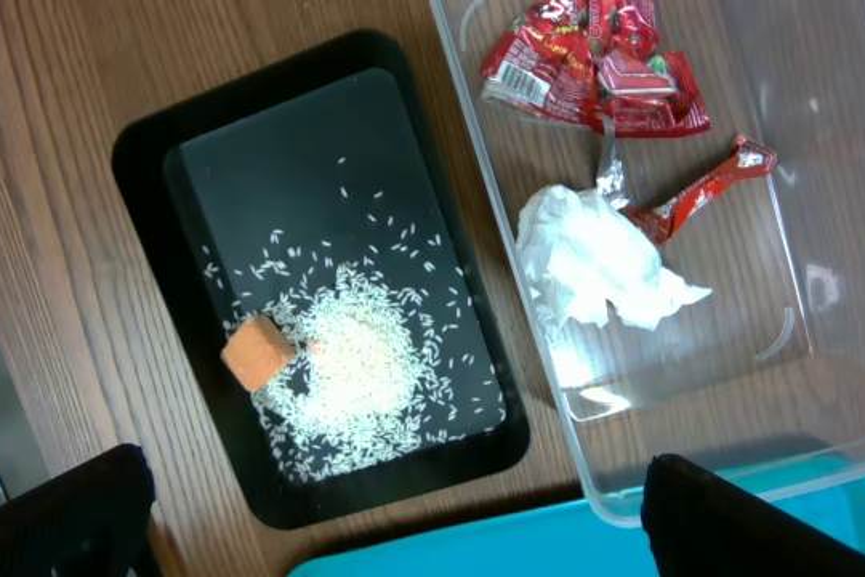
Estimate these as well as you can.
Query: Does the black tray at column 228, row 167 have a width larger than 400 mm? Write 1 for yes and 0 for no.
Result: 0
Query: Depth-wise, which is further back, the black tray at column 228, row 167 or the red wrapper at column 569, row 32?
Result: the black tray
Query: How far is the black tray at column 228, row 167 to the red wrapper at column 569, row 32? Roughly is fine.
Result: about 0.22 m
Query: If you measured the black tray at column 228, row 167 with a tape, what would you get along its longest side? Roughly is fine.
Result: about 0.28 m
